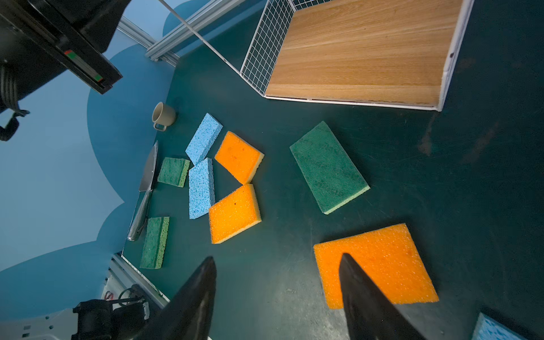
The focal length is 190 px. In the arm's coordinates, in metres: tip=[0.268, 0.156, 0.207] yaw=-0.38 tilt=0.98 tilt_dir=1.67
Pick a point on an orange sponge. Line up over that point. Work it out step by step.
Orange sponge: pixel (240, 158)
Spot straight below the gripper: (359, 250)
Error right in the image ≈ -0.204 m
Error up in the image ≈ 0.158 m
Image right, in the arm's axes = (cos(yaw), sin(yaw)) = (cos(-0.38), sin(-0.38)) = (0.929, -0.371)
Image up, in the arm's axes = (-sin(yaw), cos(yaw)) = (0.371, 0.929)
Move = error right × image right + error up × image up = -0.204 × (0.929, -0.371) + 0.158 × (0.371, 0.929) = (-0.131, 0.222) m
New position = tip + move = (0.268, 0.156) + (-0.131, 0.222) = (0.137, 0.378) m
Distance to move = √((-0.131)² + 0.222²) = 0.258 m
Lined up to begin with (within 0.02 m)? 0.258 ≥ 0.02, so no
